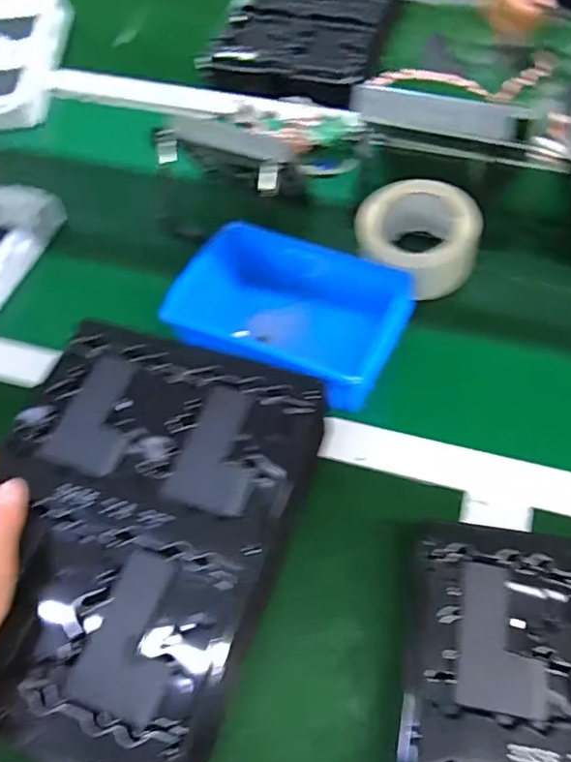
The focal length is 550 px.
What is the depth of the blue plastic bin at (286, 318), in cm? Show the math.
Edges: (191, 260), (393, 352)
Physical span ~ 21.0 cm
Apparent span = sqrt((393 - 191)**2 + (352 - 260)**2) = 222 px
Distance from the camera = focal length * physical span / apparent span = 550 * 21.0 / 222 = 52.0 cm
